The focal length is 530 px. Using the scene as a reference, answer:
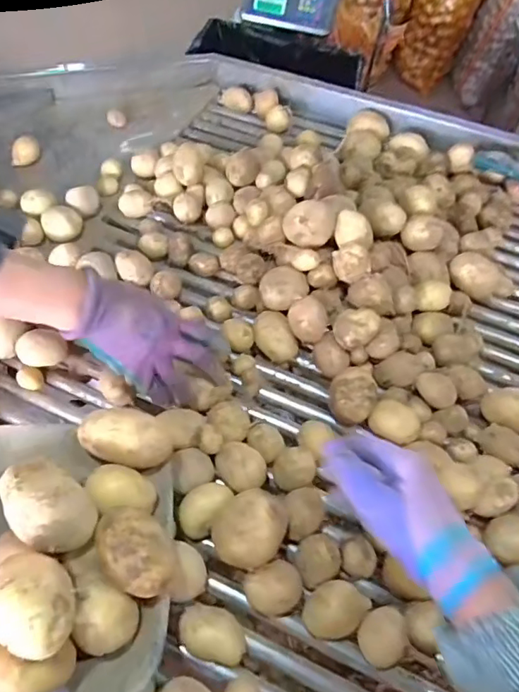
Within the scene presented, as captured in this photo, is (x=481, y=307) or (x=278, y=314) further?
(x=481, y=307)

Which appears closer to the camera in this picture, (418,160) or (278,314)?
(278,314)

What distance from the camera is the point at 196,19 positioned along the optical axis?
1447mm

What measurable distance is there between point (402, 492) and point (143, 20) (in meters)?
1.536

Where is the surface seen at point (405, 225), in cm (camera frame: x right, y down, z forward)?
(19.2, -15.9, 71.9)

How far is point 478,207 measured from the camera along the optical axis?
827mm

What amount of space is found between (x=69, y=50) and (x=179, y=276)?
1.101 metres

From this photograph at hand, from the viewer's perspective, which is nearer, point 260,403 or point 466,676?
point 466,676

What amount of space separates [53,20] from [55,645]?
152.4 cm

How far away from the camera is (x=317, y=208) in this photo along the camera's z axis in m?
0.663

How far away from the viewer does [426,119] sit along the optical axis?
948mm

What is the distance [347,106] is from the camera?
0.978 metres

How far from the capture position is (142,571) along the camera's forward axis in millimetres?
380

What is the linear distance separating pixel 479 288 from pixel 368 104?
1.507 ft

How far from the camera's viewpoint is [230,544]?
1.527 feet

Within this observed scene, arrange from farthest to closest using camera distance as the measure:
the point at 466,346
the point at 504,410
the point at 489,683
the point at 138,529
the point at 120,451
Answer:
the point at 466,346
the point at 504,410
the point at 120,451
the point at 138,529
the point at 489,683

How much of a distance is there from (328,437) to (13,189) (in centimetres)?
59.4

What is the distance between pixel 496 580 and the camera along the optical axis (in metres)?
0.345

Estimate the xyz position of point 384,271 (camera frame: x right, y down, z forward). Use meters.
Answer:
(0.155, -0.092, 0.672)

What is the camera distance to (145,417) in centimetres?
45.4

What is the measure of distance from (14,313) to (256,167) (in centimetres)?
48.3

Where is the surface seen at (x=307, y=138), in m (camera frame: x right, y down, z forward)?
(0.080, -0.352, 0.916)

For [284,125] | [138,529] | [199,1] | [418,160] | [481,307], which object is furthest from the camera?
[199,1]
